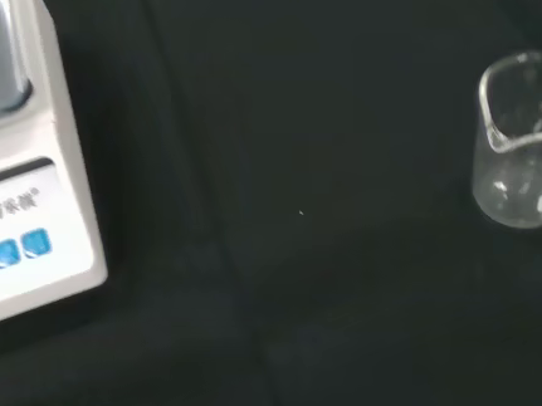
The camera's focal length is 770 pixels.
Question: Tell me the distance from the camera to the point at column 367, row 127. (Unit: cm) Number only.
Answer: 45.8

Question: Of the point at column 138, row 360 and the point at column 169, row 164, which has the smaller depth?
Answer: point at column 138, row 360

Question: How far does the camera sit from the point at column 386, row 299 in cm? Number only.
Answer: 38.8

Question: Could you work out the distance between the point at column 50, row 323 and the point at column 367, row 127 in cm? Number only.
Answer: 21.2

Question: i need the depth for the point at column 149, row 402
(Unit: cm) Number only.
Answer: 36.9

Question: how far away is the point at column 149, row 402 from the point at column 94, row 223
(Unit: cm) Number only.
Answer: 10.2

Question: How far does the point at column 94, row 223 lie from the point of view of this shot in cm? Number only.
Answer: 41.2

